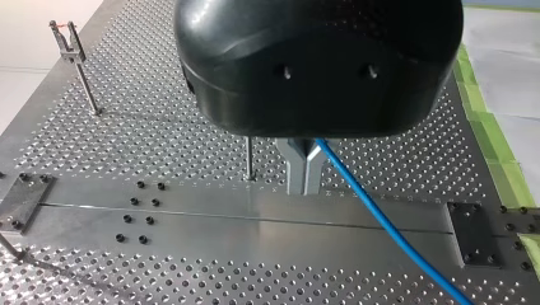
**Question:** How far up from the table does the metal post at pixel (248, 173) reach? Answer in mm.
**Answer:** 72

